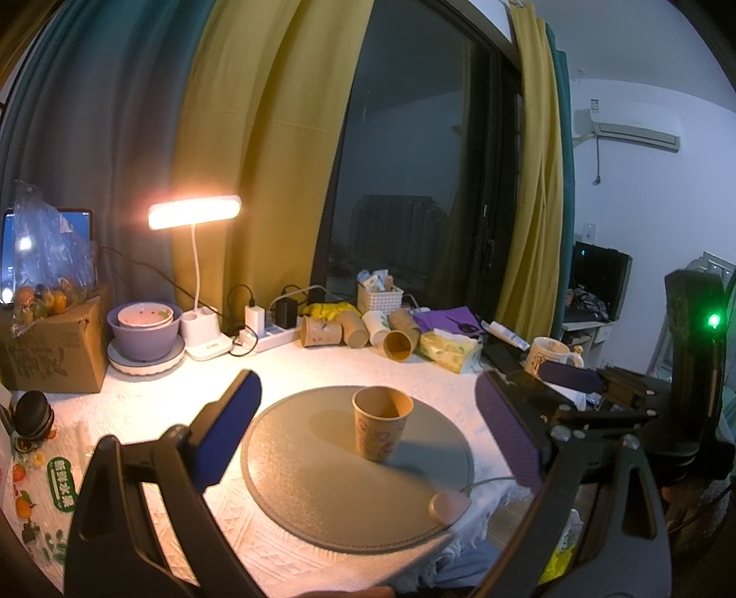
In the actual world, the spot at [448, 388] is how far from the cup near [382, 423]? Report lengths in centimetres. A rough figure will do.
Around 27 centimeters, point to point.
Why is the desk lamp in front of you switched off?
It isn't off; the lamp is lit.
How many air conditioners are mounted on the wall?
Just one.
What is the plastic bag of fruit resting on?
The plastic bag of fruit is resting on a cardboard box.
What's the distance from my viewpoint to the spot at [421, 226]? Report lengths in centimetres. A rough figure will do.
I'd say 110 centimeters.
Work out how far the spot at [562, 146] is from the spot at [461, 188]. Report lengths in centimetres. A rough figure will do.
I'd say 62 centimeters.
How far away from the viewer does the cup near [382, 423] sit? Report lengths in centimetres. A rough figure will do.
30 centimeters, roughly.
